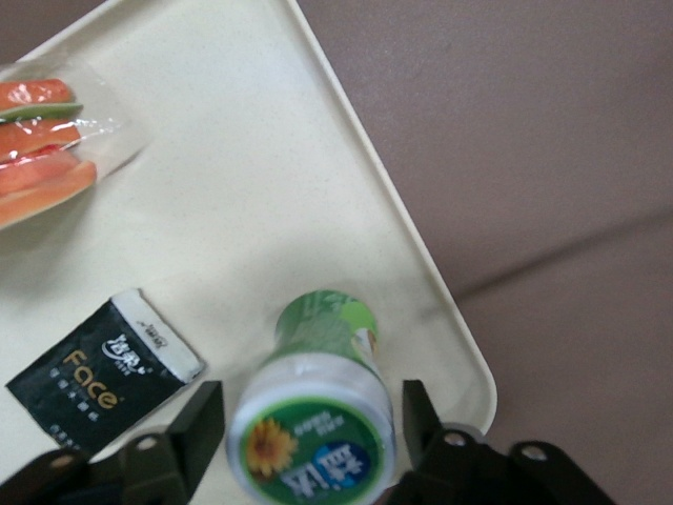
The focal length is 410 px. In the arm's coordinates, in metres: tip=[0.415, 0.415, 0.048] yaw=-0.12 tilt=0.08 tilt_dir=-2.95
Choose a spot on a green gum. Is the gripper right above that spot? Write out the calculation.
Green gum: pixel (314, 404)
Spot straight below the gripper: (315, 392)
Gap right in the image ≈ 0.005 m
Gap up in the image ≈ 0.013 m, ignoring height (the point only appears below the landing spot because of the viewpoint)
Image right, in the arm's axes = (cos(yaw), sin(yaw)) = (cos(-0.12), sin(-0.12)) = (0.993, -0.120)
Image up, in the arm's axes = (-sin(yaw), cos(yaw)) = (0.120, 0.993)
Move = gap right × image right + gap up × image up = 0.005 × (0.993, -0.120) + 0.013 × (0.120, 0.993) = (0.007, 0.012) m
New position = tip + move = (0.415, 0.415) + (0.007, 0.012) = (0.422, 0.427) m
Distance to move = √(0.007² + 0.012²) = 0.014 m
Lined up (within 0.02 m)? 0.014 < 0.02, so yes
